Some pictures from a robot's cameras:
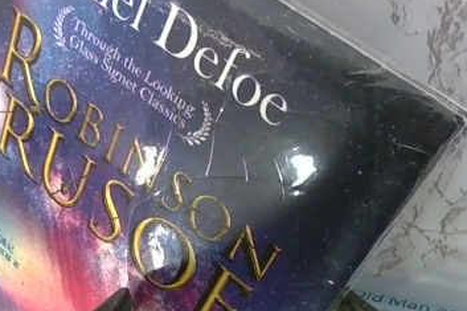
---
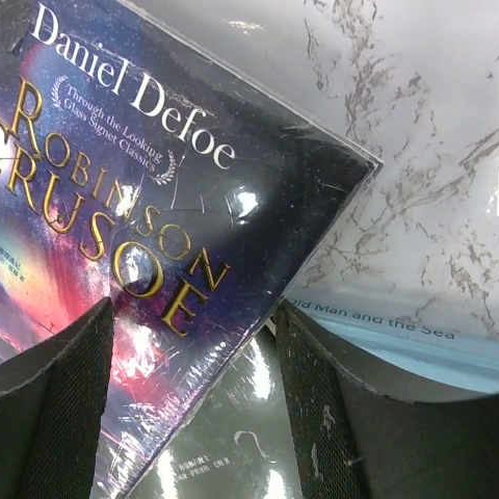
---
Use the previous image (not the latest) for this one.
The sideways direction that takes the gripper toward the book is left.
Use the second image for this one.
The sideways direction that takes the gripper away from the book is right.
